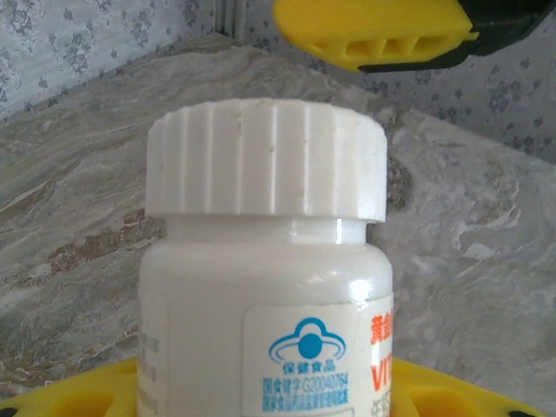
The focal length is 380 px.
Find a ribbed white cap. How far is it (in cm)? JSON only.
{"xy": [256, 158], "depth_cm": 4.8}
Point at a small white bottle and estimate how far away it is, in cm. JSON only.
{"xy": [265, 288], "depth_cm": 4.8}
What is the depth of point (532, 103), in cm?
52.7
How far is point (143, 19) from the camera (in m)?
0.547
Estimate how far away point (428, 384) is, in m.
0.071
